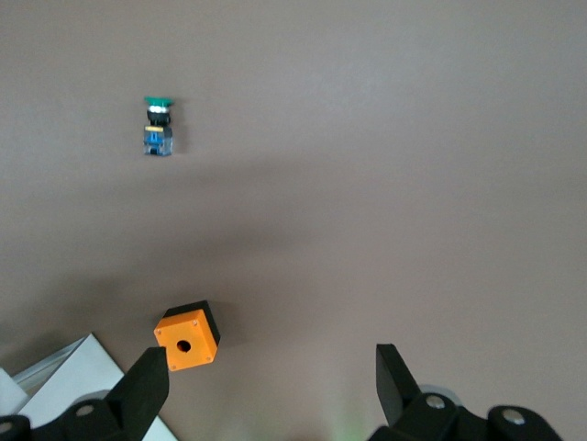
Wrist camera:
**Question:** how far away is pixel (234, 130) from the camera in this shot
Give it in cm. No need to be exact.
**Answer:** 52

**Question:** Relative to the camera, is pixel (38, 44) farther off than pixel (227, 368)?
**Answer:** No

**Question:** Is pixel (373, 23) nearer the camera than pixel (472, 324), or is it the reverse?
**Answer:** pixel (373, 23)

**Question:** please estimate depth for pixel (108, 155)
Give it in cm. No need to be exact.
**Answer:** 53

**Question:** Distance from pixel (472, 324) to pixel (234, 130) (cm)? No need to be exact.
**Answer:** 51

